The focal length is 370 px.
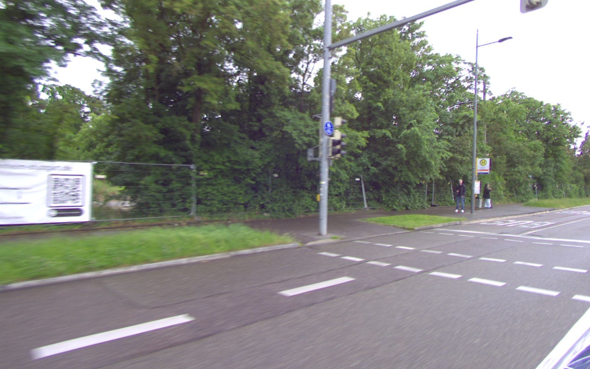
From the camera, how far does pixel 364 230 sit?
41.6ft

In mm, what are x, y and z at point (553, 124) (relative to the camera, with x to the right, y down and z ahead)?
(31552, -7087, 46479)

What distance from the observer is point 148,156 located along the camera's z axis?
13132 mm

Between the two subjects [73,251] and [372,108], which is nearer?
[73,251]

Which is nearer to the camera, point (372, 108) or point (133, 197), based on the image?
point (133, 197)

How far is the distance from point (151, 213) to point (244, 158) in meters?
3.88

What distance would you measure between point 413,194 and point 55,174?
19.8 metres

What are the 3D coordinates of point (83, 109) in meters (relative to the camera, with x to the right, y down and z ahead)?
(-6.85, -2.35, 11.68)

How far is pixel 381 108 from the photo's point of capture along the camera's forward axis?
22.8 metres

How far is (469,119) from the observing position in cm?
2766

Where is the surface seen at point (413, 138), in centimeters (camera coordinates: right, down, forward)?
(636, -236, 2011)

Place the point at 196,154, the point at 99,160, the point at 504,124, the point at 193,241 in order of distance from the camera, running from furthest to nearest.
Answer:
the point at 504,124 → the point at 196,154 → the point at 99,160 → the point at 193,241

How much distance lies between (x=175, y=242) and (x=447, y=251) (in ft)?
20.7

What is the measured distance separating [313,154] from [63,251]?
26.0 feet

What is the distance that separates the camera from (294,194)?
56.1 ft

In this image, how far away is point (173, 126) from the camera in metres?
13.3

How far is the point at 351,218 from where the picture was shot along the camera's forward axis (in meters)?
15.9

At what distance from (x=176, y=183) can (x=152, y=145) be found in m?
1.52

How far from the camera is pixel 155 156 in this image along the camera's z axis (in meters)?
13.6

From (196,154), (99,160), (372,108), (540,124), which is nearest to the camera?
(99,160)

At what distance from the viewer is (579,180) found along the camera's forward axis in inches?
2303

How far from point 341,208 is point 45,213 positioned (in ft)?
42.5

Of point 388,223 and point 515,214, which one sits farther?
point 515,214
